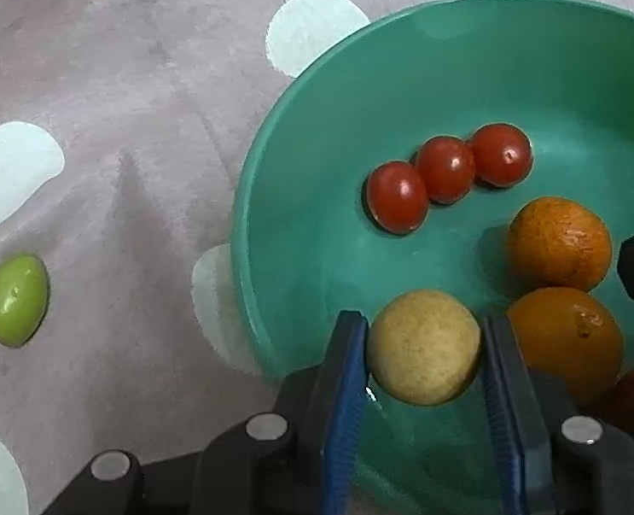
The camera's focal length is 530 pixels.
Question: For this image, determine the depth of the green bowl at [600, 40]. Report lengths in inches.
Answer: About 7.3 in

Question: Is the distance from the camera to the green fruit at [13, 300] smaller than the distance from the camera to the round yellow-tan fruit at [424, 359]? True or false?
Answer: False

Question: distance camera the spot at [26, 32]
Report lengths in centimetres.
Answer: About 23.9 cm

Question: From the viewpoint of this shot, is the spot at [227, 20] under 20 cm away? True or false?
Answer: False

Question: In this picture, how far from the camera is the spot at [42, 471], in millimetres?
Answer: About 203 mm

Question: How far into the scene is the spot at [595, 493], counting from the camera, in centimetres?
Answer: About 6.1 cm

